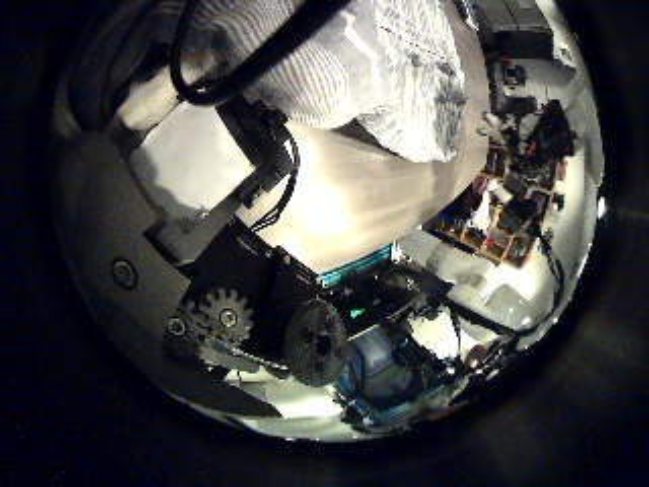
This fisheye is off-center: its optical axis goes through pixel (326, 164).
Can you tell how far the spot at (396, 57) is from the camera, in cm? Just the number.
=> 20.4
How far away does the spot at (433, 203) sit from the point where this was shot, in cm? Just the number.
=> 33.8
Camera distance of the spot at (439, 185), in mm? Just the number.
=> 334
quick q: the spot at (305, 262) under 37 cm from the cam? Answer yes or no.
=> Yes.
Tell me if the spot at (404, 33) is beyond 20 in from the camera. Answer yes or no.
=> No.
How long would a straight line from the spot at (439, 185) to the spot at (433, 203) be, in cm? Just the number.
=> 4.9
